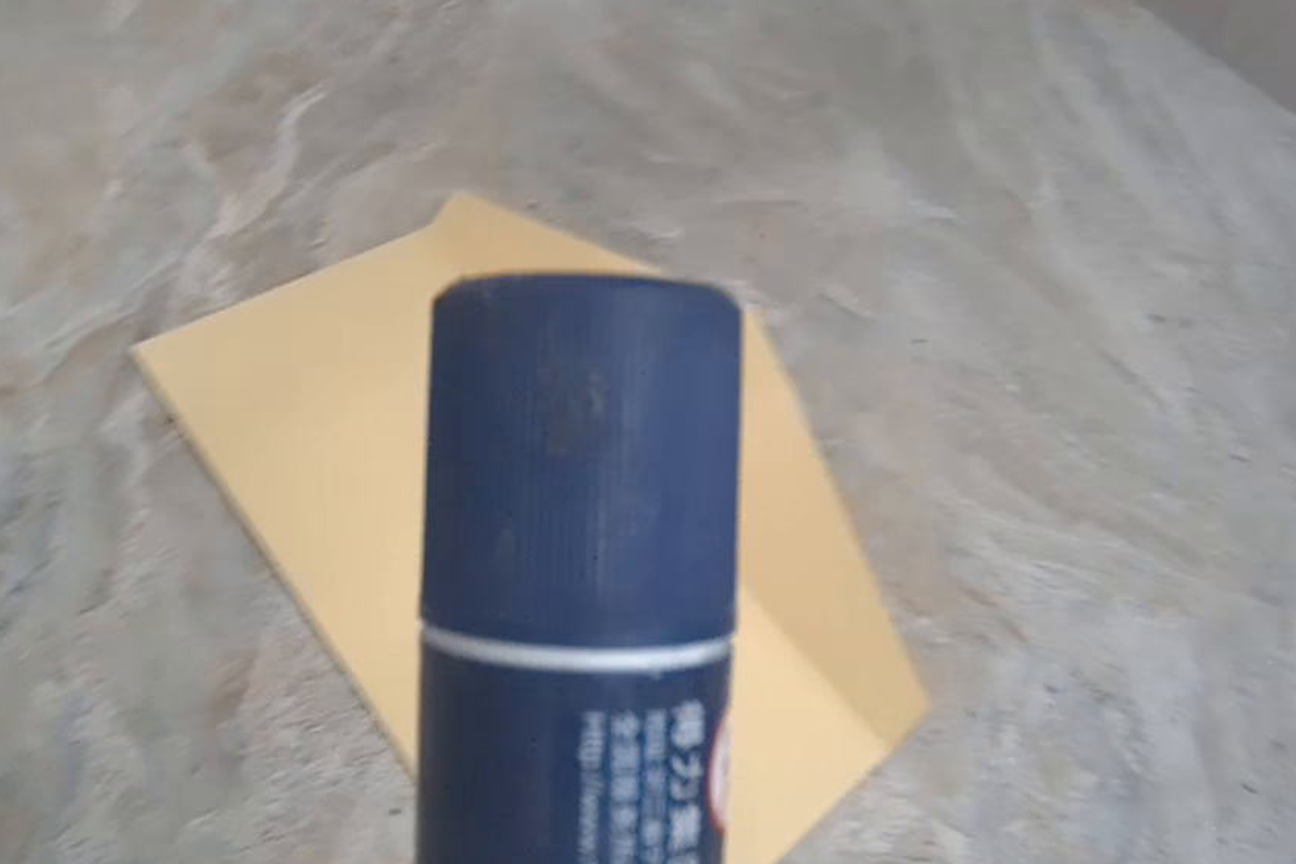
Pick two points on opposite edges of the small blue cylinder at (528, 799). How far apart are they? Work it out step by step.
True size ≈ 2.1 cm
Edges: (419, 796), (726, 806)
Size in pixels = √((726 - 419)² + (806 - 796)²) = 307 px
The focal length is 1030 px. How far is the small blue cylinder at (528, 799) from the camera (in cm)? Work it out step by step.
Distance from the camera = focal length · true size / size in pixels = 1030 · 2.1 / 307 = 7.0 cm
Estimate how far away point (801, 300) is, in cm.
38.8
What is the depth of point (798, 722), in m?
0.29
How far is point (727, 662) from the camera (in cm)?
7.2
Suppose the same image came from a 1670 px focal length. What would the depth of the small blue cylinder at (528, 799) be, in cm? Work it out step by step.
Distance from the camera = focal length · true size / size in pixels = 1670 · 2.1 / 307 = 11.4 cm
